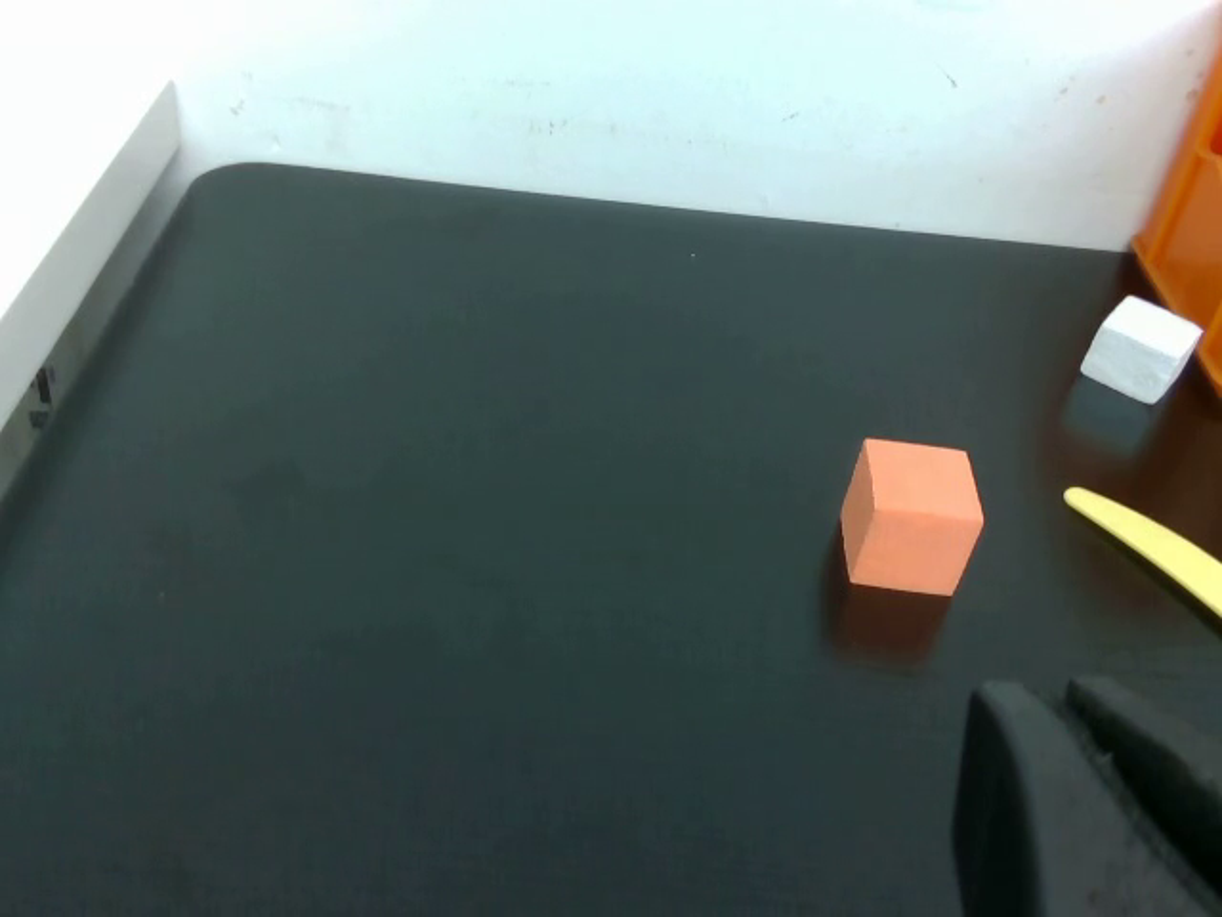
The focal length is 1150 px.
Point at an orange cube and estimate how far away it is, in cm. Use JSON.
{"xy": [911, 512], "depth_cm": 38.1}
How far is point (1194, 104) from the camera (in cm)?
57.6
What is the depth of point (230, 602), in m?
0.372
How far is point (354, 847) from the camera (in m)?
0.310
